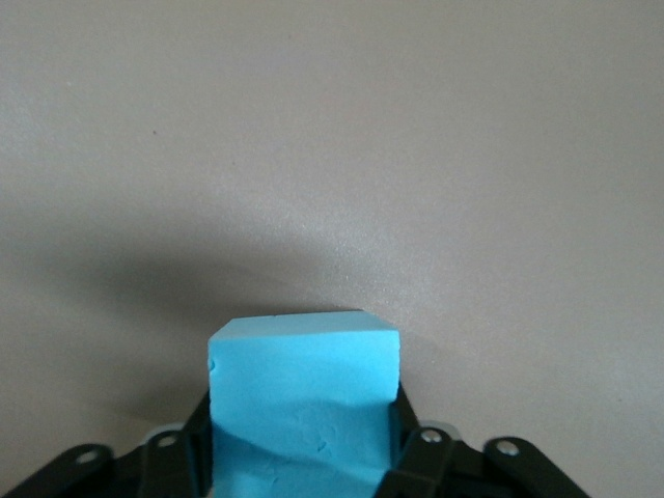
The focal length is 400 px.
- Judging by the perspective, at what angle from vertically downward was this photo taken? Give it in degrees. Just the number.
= 8
